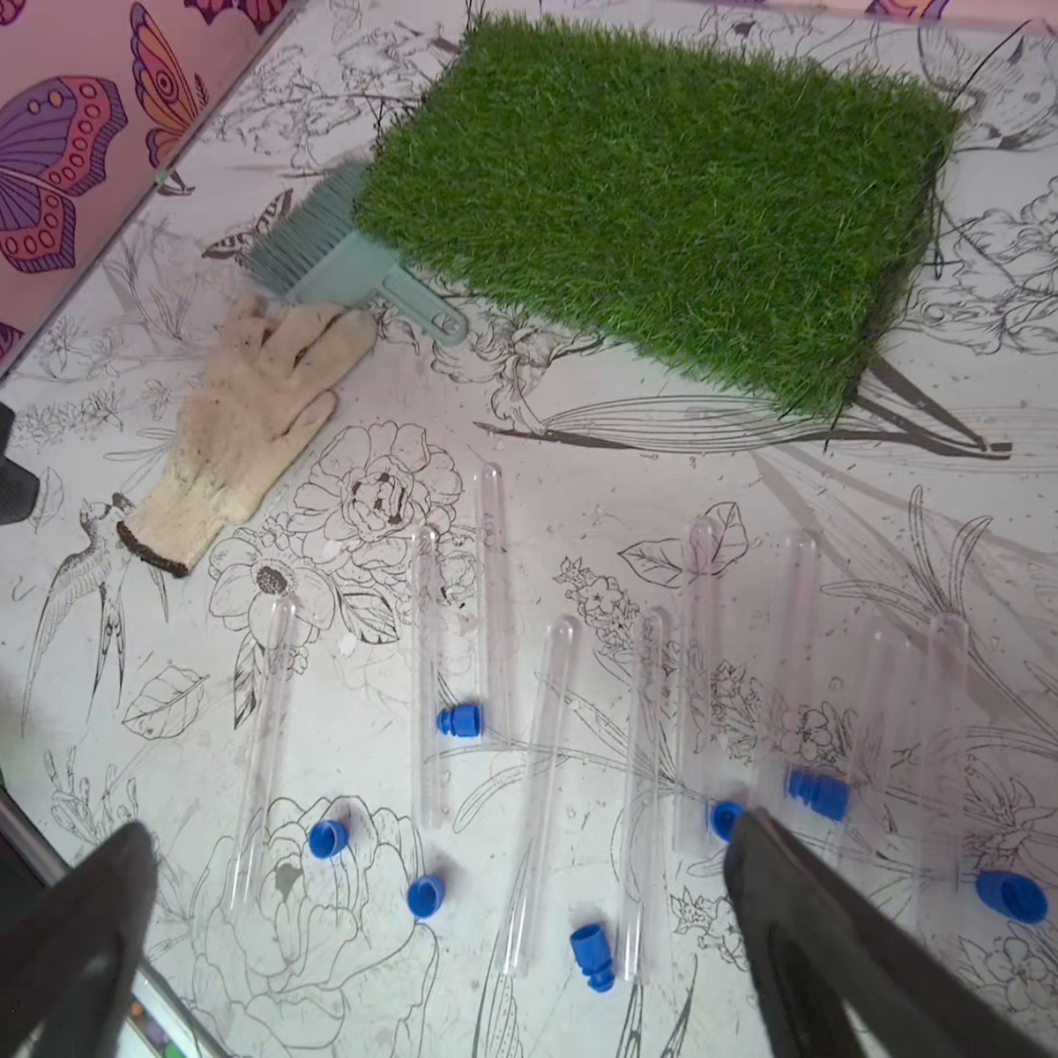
How long is the cream glove please?
[A] 0.059 m
[B] 0.348 m
[C] 0.107 m
[D] 0.193 m
Answer: D
Work out how far the grey-green brush near [345, 256] is from the cream glove near [253, 413].
[A] 0.065 m
[B] 0.136 m
[C] 0.032 m
[D] 0.015 m
Answer: B
Let me know the depth of the grey-green brush.
[A] 0.215 m
[B] 0.445 m
Answer: B
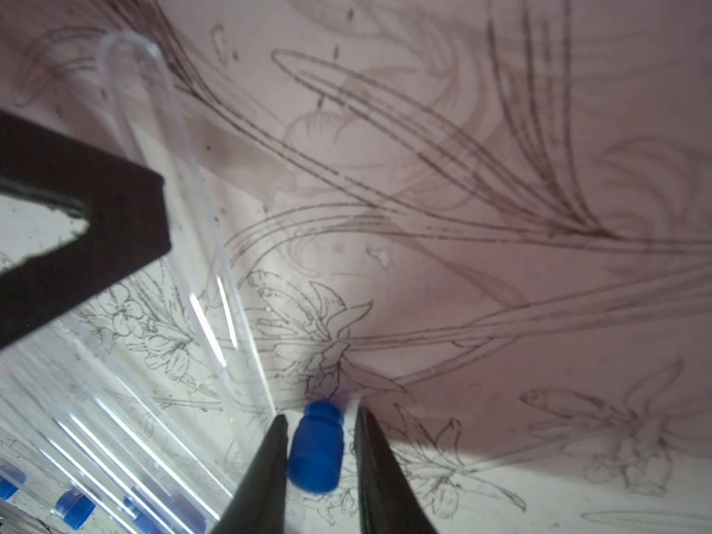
Work out how far the table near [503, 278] is from the loose stopper near [316, 446].
[A] 0.061 m
[B] 0.029 m
Answer: A
Let me know the depth of the table.
[A] 0.064 m
[B] 0.154 m
[C] 0.099 m
[D] 0.239 m
Answer: A
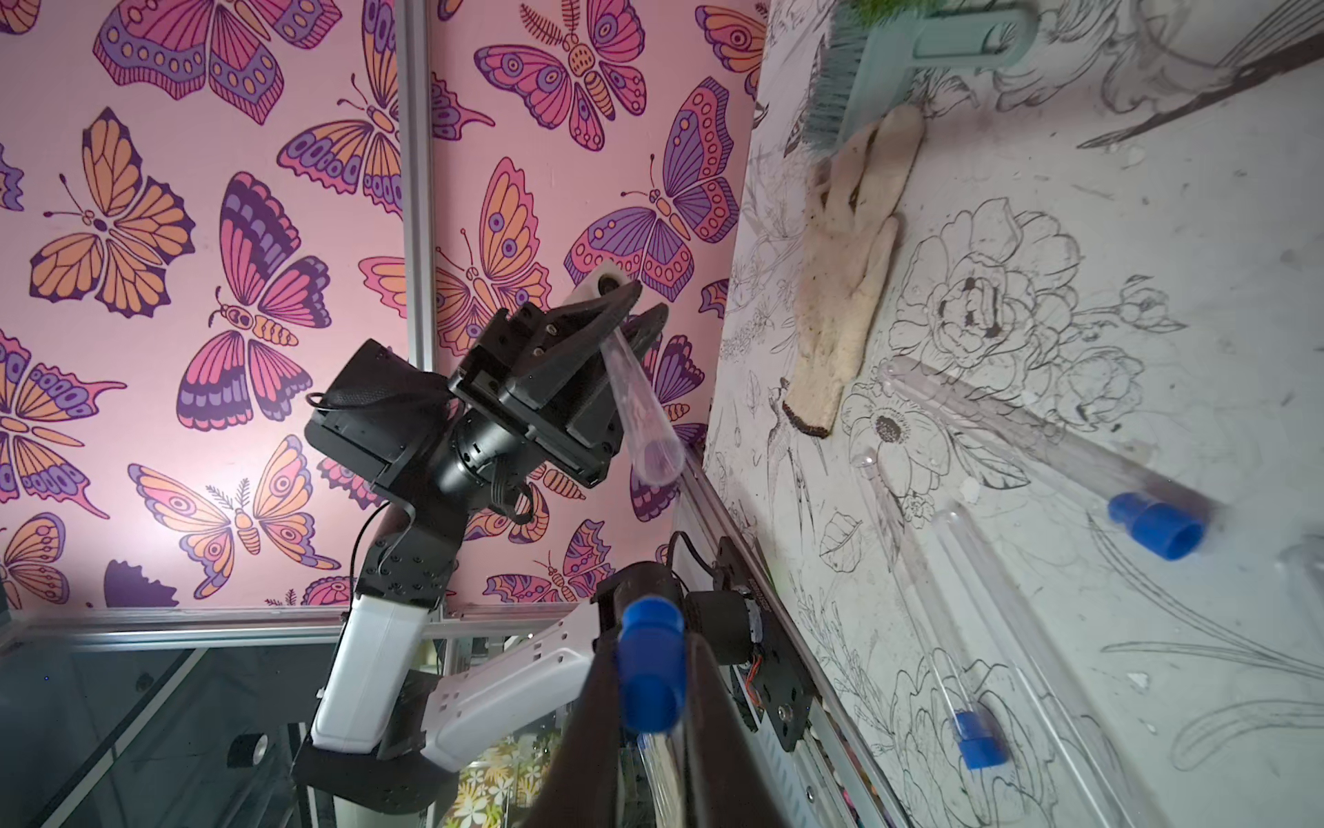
Work out how far the blue stopper near [651, 673] is from the beige glove near [854, 286].
[A] 0.297 m
[B] 0.182 m
Answer: A
Let me know the depth of the blue stopper.
[A] 0.082 m
[B] 0.048 m
Answer: A
